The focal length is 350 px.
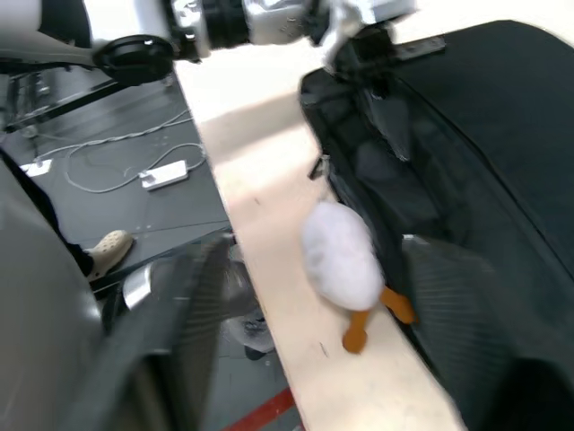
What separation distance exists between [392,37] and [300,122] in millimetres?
133

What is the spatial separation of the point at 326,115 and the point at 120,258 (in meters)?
1.187

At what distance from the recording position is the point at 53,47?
28.4cm

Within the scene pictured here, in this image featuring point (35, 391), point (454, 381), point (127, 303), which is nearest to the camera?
point (454, 381)

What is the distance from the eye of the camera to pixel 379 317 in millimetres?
251

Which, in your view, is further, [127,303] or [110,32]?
[127,303]

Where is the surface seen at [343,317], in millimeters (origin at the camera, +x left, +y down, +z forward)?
(-40, 74, 255)

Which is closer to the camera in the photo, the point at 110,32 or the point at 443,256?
the point at 443,256

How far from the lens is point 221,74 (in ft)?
1.514

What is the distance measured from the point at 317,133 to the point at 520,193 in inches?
6.98

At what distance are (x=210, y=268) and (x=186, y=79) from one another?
444mm

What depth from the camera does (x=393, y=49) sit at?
0.283 m

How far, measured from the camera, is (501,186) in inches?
10.04

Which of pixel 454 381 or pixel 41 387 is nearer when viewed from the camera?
pixel 454 381

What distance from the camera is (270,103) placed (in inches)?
16.25

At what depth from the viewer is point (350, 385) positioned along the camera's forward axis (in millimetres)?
229

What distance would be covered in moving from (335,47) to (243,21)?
0.280ft

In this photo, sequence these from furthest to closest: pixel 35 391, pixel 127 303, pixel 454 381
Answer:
pixel 127 303, pixel 35 391, pixel 454 381

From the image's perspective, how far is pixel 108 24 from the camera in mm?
264

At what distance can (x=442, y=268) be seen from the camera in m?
0.083

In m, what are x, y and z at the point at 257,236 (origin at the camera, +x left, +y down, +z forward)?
(0.026, 0.018, 0.304)

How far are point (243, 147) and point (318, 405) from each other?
0.253m

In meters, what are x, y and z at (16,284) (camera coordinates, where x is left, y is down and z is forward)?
(0.187, 0.047, 0.240)
